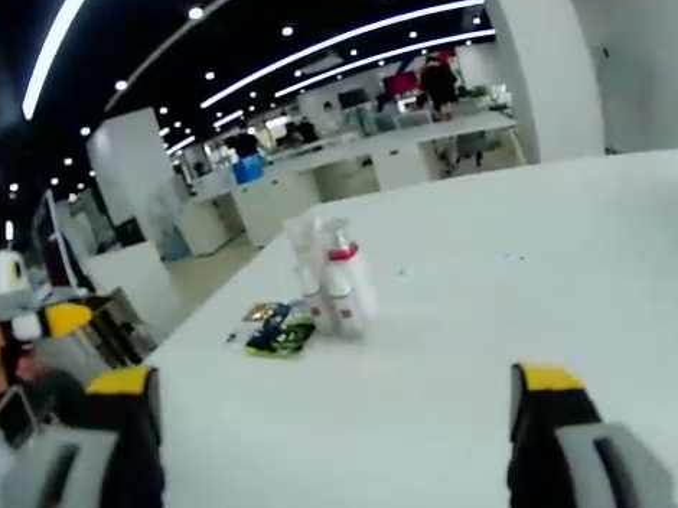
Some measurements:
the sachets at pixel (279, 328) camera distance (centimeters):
51
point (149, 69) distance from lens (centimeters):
293
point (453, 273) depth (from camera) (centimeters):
49
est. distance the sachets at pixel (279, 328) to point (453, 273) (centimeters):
32
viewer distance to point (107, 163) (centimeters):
341
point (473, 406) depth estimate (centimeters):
26
